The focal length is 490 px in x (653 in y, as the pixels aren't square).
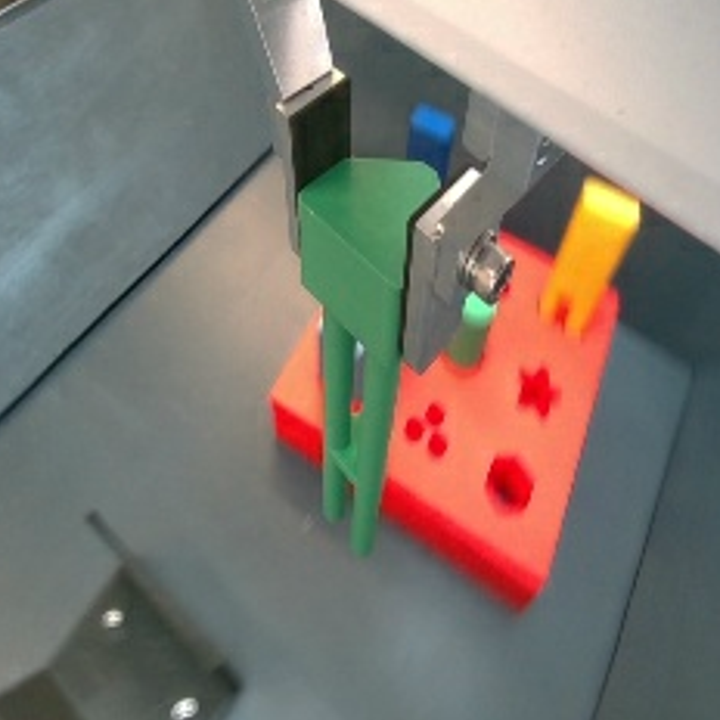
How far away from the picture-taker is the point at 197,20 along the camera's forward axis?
1.799ft

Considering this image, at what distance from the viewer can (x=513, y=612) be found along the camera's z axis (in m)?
0.369

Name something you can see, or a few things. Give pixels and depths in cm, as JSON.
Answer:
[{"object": "board", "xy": [473, 482], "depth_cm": 36.1}, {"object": "post", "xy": [346, 414], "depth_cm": 20.0}]

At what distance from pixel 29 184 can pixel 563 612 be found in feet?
1.783

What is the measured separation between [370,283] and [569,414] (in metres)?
0.314

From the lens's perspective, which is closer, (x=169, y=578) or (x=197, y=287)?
(x=169, y=578)

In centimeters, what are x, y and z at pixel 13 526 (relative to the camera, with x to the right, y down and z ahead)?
(-28.3, 10.2, 38.3)

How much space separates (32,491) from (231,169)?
1.069ft

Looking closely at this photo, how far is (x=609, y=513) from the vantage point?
40.8 cm

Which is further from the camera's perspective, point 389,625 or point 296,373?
point 296,373

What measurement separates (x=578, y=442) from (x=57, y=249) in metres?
0.484

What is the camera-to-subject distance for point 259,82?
0.590m

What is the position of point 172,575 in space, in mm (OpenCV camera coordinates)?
(-147, 127, 372)

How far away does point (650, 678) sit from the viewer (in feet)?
1.073

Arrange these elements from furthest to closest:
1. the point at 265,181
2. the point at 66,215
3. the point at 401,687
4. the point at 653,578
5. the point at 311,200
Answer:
the point at 265,181 > the point at 66,215 > the point at 653,578 > the point at 401,687 > the point at 311,200

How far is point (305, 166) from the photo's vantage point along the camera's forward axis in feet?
0.456

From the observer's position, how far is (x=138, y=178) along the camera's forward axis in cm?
50.2

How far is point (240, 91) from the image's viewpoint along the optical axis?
575 millimetres
